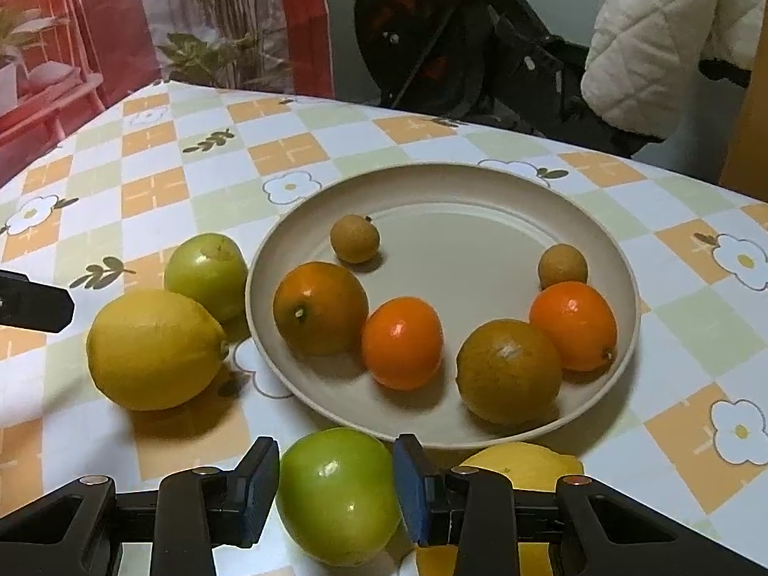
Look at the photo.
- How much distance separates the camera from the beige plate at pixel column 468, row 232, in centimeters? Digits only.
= 29.5
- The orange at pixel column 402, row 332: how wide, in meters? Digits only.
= 0.035
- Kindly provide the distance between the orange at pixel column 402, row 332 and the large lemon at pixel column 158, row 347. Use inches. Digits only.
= 4.1
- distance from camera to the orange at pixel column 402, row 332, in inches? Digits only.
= 8.4
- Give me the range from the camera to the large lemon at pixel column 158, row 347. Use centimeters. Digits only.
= 20.9
